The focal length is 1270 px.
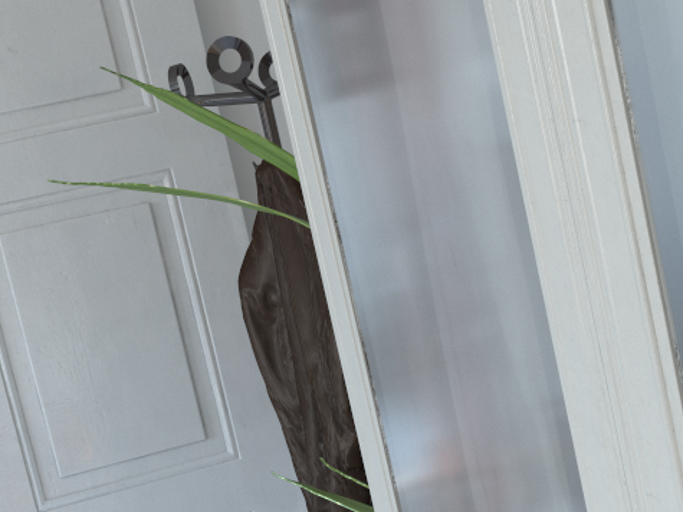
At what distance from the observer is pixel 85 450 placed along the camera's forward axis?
251cm

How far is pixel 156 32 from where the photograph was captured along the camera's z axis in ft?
8.46

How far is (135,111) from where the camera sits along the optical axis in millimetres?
2563

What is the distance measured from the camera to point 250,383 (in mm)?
2605

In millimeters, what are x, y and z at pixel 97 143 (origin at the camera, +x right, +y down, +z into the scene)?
(-482, -220, 2539)

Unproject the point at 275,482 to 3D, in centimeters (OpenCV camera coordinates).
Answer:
(-14, 47, 261)

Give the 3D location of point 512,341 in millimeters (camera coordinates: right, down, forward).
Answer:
(428, 215, 3196)

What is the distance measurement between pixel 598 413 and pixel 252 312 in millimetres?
1716

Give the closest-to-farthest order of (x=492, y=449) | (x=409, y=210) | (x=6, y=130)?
(x=6, y=130) → (x=492, y=449) → (x=409, y=210)

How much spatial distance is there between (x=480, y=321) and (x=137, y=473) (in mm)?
1080

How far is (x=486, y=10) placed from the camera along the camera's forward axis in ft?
2.14

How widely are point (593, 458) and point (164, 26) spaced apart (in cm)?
208

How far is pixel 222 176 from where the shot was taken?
103 inches

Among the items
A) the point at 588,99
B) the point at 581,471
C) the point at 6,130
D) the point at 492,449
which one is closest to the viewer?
the point at 588,99

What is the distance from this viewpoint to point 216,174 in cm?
260

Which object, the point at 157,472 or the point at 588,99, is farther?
the point at 157,472

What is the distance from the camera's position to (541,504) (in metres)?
3.06

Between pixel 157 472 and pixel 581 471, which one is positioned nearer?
pixel 581 471

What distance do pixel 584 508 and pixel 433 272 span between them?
2.39 ft

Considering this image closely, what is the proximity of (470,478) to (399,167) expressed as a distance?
0.85m

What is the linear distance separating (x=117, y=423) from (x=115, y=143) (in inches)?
21.9

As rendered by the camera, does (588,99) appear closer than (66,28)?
Yes

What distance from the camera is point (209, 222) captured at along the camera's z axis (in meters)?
2.59
